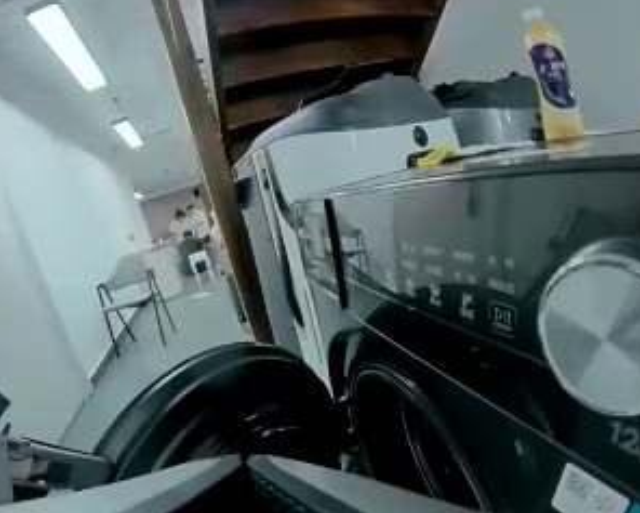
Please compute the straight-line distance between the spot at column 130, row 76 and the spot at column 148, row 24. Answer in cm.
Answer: 76.0 cm
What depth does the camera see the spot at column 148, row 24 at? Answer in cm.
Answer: 207.1 cm
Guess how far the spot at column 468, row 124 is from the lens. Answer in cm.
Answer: 107.0 cm
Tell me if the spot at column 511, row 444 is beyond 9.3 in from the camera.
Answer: No
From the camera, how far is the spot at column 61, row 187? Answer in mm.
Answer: 2313 mm
